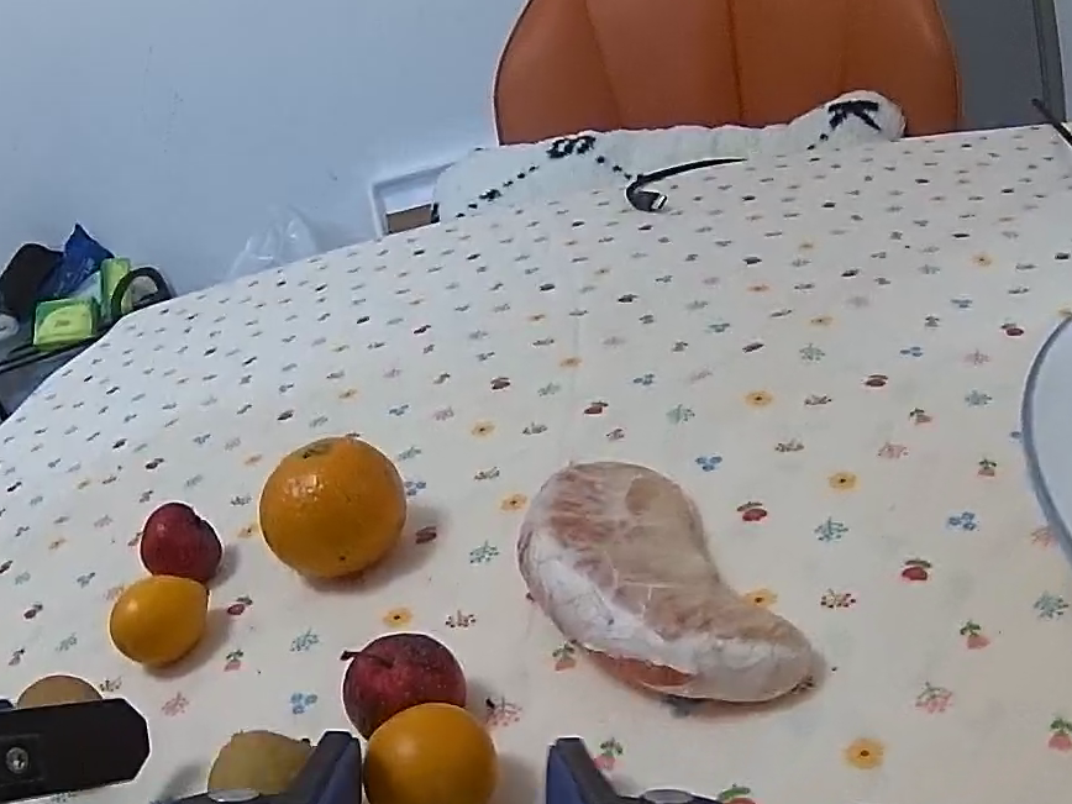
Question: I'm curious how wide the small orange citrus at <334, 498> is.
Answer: 4 cm

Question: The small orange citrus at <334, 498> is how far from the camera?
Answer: 24 cm

